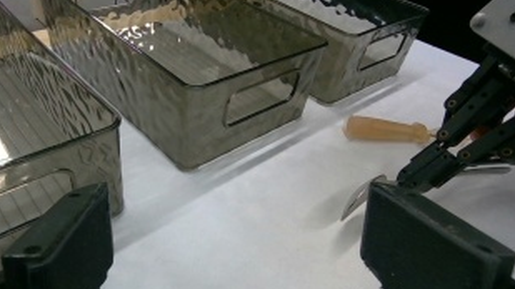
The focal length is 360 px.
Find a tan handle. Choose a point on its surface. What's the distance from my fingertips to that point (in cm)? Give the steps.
Where the fingertips would meet: pixel (240, 203), depth ≈ 11.4 cm
Tan handle: pixel (375, 129), depth ≈ 33.9 cm
Ahead = object depth - fingertip depth = 33.9 - 11.4 = 22.5 cm
Right of the fingertips ≈ 14.6 cm
Down from the fingertips ≈ -5.4 cm
Total distance = √(ahead² + right² + down²) = √(22.5² + 14.6² + (-5.4)²) = 27.4 cm
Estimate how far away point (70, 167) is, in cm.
19.5
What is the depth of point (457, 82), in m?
0.45
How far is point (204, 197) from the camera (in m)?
0.27
